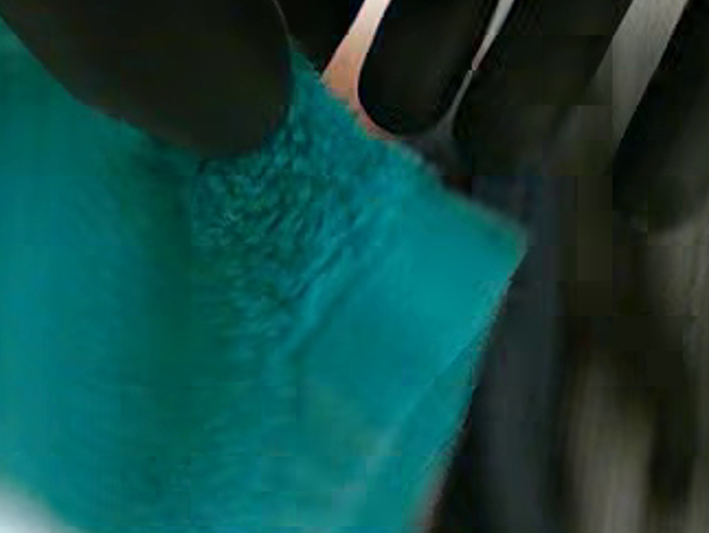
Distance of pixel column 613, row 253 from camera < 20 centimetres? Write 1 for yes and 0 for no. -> 0
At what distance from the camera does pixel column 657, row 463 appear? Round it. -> 25 centimetres
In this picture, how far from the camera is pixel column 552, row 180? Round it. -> 23 centimetres
